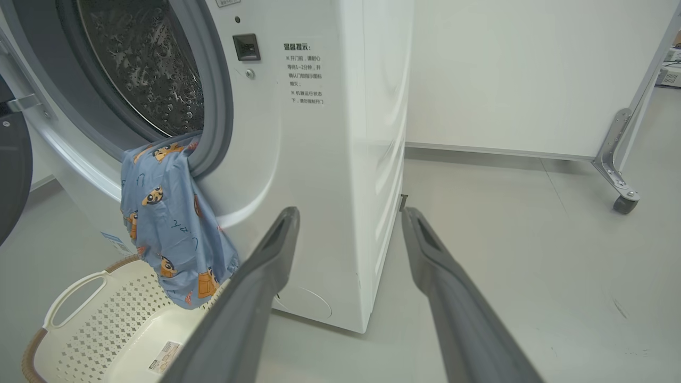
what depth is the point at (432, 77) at About 31.1 in
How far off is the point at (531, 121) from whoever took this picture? About 30.4 in
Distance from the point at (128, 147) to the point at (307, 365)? About 18.1 in
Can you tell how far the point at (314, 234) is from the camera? About 13.0 in
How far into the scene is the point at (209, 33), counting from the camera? About 9.1 in
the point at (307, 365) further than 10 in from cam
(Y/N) Y
